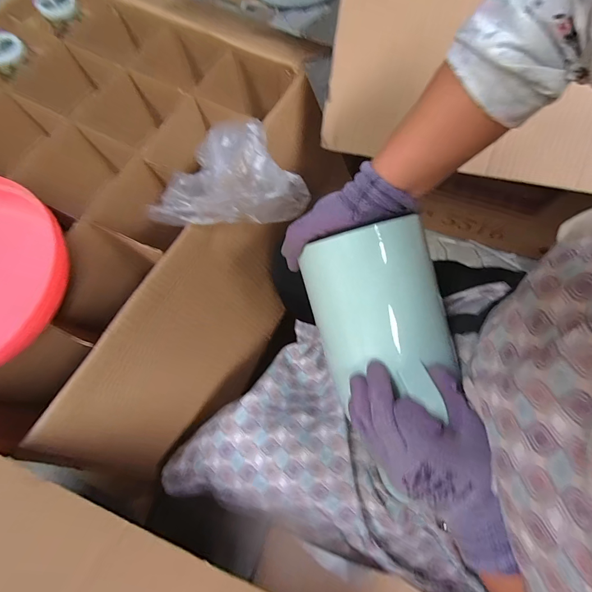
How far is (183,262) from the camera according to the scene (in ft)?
1.368

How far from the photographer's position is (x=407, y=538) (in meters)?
0.363

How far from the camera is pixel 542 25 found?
0.638 feet

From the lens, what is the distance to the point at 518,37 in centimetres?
20.1

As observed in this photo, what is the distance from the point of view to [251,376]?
55.5 centimetres

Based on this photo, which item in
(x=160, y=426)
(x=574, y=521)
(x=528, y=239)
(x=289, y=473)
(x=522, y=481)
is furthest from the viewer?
(x=528, y=239)

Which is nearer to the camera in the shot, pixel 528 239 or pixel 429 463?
pixel 429 463

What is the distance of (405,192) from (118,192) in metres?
0.376

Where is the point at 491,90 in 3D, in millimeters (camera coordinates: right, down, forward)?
(142, -149, 224)

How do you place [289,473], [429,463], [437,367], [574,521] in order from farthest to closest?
1. [289,473]
2. [437,367]
3. [429,463]
4. [574,521]

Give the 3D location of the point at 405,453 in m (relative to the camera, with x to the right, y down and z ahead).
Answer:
(0.083, 0.118, 0.254)

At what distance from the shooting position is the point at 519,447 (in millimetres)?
198

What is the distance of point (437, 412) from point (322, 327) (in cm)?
14.4

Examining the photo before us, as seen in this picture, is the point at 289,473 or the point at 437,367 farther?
the point at 289,473

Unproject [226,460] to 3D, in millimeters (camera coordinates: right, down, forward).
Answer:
(-75, 180, 386)

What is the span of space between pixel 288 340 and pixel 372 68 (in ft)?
1.398

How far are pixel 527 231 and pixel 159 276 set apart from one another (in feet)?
2.858

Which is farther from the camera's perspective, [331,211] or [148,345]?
[148,345]

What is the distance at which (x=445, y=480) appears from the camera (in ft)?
0.787

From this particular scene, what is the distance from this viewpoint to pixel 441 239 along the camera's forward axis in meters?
0.931

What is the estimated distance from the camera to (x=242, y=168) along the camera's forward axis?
43.5cm

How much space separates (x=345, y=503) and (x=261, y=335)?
27.0 centimetres

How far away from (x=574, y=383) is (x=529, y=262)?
2.978 ft
